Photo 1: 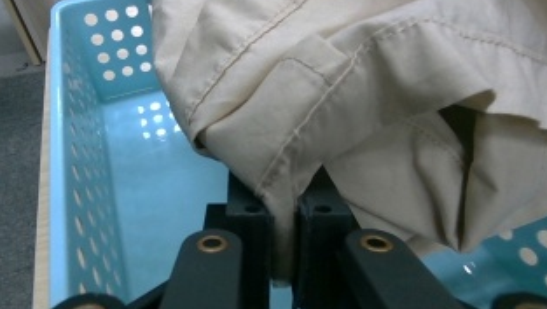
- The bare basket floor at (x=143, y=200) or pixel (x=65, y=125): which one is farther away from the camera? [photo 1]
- The bare basket floor at (x=143, y=200)
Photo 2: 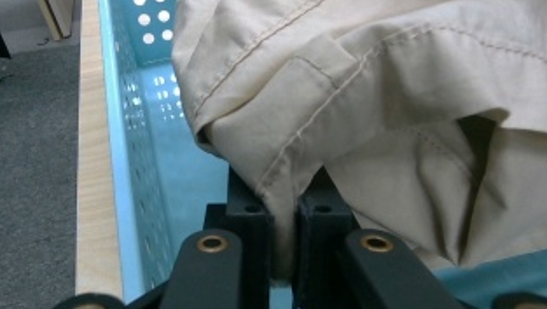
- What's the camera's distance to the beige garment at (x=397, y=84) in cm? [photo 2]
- ~8.1cm
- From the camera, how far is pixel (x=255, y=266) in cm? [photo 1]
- ~8.1cm
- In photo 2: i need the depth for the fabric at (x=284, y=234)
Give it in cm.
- ~8.8cm
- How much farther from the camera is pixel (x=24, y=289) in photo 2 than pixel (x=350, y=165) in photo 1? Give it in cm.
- 74.8cm
